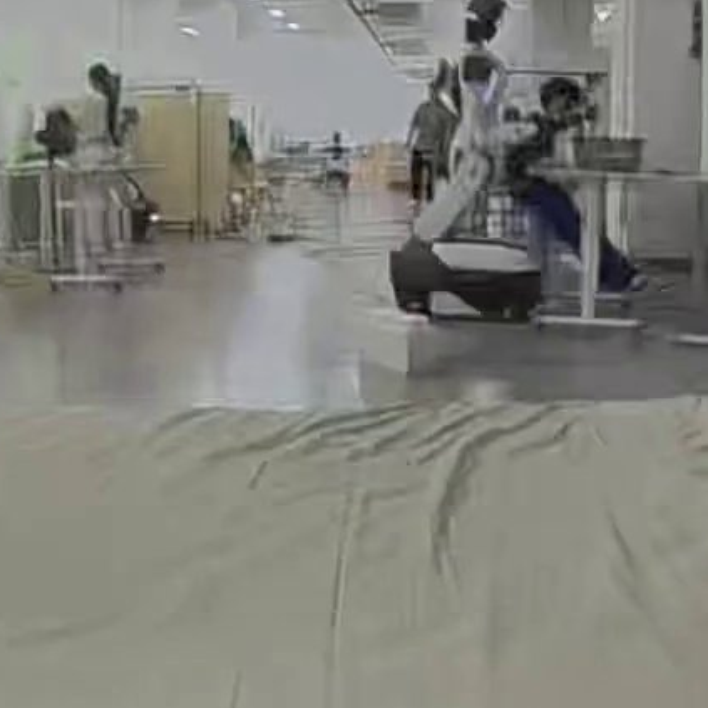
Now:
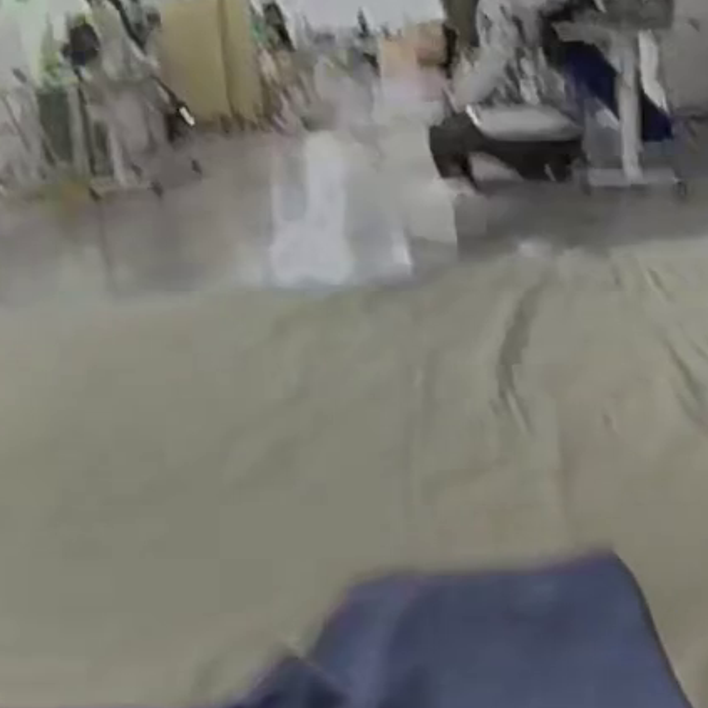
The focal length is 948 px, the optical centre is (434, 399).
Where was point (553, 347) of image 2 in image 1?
[492, 505]
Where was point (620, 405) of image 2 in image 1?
[554, 575]
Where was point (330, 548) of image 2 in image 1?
[247, 705]
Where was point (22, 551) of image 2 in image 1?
out of view
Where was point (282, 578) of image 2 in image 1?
out of view
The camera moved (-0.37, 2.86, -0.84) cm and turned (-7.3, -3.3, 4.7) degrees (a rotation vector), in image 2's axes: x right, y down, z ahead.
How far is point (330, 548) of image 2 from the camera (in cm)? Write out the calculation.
Match in image 1: (247, 705)
Lens distortion: too large to triangulate
Depth by eye ≈ 58.1 cm
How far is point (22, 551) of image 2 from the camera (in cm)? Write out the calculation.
Match in image 1: out of view, so can't triangulate
Depth by eye ≈ 60.2 cm
